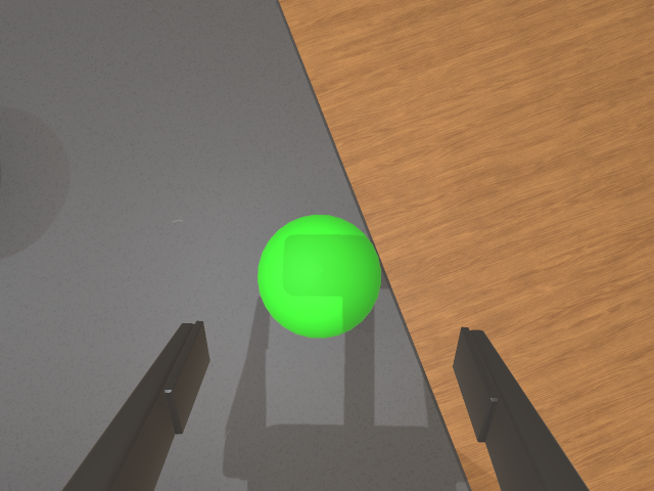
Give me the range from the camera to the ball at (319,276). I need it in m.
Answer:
0.160 metres.
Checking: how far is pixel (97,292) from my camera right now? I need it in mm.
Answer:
214 millimetres.
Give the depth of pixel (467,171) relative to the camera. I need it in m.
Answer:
1.059 metres.
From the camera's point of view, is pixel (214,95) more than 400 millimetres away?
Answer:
No.
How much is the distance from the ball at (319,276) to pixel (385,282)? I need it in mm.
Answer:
67 millimetres.
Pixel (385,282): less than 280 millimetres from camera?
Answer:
Yes.
